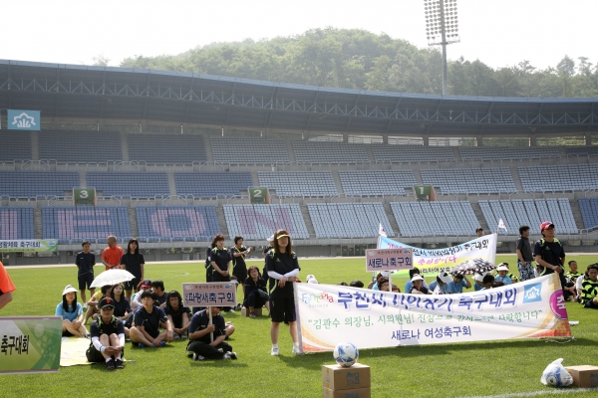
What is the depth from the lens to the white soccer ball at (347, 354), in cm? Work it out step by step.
Edge pixels: (333, 354), (358, 354)
Real size across the view: about 28.6 cm
Size in pixels = 358 - 333 = 25 px
Focal length: about 650 px
Depth = focal length * real size / size in pixels = 650 * 28.6 / 25 = 743.6 cm
